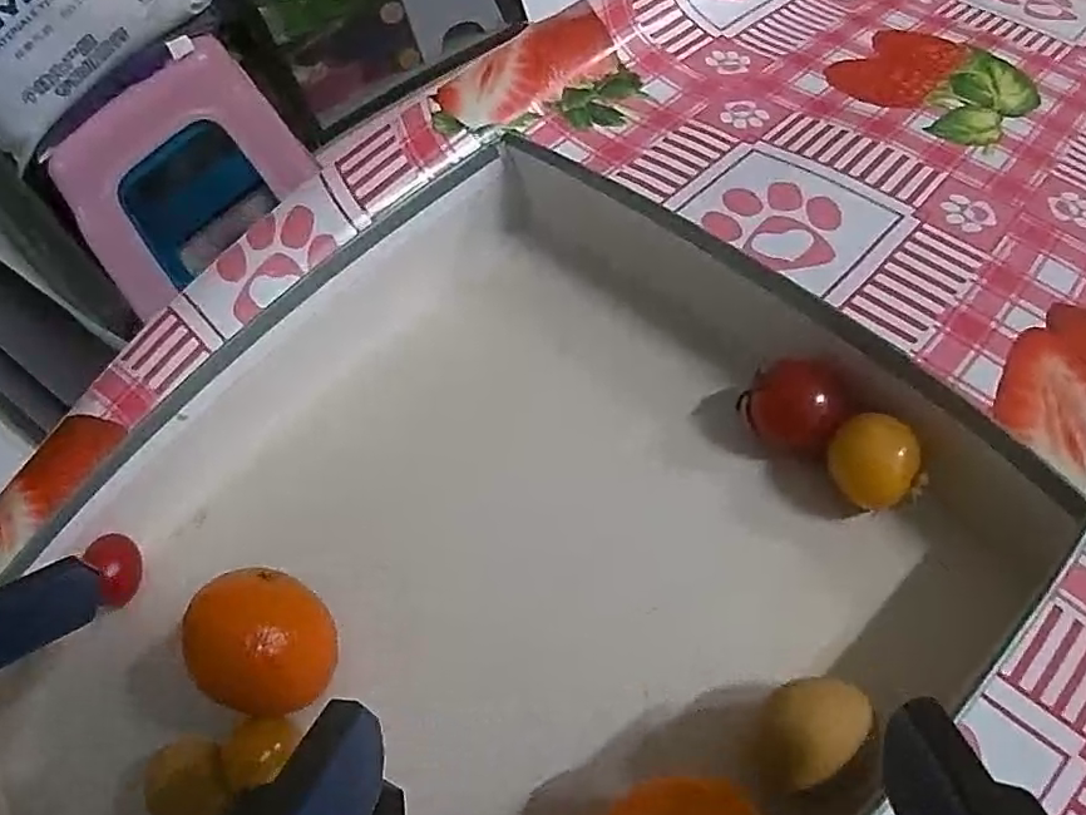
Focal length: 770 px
Pick the farther one: the red tomato at column 799, row 401 or the pale yellow fruit at column 815, row 727.
the red tomato
is the red tomato at column 799, row 401 thinner than 0.043 metres across
yes
Find the distance between the white shallow tray at column 551, row 205 and the camera. Use meters. Round it.
0.24 metres
